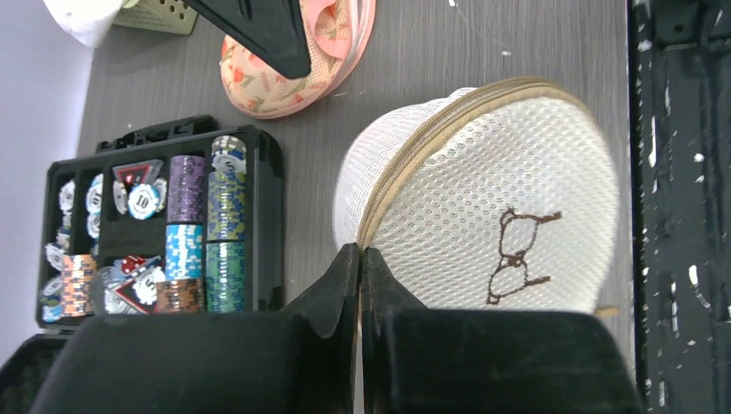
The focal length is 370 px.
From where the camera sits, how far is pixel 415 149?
0.14 meters

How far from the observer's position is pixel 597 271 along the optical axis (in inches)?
7.70

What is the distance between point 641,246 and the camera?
0.941ft

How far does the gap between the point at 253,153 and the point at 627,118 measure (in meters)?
0.33

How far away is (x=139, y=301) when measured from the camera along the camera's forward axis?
38.4 centimetres

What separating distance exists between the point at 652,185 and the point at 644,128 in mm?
46

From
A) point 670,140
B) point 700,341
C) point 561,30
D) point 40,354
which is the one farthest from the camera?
point 40,354

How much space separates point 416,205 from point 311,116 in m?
0.30

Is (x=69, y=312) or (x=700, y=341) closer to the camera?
(x=700, y=341)

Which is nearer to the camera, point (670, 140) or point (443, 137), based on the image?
point (443, 137)

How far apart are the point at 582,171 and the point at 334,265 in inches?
5.02

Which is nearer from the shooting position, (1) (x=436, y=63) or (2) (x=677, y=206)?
(2) (x=677, y=206)

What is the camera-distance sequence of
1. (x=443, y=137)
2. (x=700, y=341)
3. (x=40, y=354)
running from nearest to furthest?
1. (x=443, y=137)
2. (x=700, y=341)
3. (x=40, y=354)

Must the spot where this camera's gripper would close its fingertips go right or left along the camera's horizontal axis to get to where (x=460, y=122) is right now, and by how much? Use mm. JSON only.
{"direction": "right", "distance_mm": 39}

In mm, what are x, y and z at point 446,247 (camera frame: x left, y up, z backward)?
(-34, -16, -158)

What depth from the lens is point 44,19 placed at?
1.782ft

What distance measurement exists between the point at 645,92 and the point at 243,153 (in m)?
0.36

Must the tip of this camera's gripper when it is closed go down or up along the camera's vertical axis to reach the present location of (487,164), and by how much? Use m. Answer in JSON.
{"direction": "up", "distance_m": 0.036}

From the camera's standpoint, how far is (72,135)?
56.9cm

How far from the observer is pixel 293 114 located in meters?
0.42

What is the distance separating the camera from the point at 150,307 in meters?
0.38

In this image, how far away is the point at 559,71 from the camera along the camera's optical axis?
1.073 feet

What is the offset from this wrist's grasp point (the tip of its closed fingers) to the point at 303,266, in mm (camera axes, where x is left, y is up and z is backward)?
(63, -42, -242)

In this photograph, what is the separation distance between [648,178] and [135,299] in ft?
1.60

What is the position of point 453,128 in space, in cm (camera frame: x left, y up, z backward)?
(-3.4, 3.1, -14.4)

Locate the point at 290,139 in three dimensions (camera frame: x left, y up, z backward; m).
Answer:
(0.084, 0.079, -0.420)

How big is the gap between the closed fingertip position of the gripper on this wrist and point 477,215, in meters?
0.05
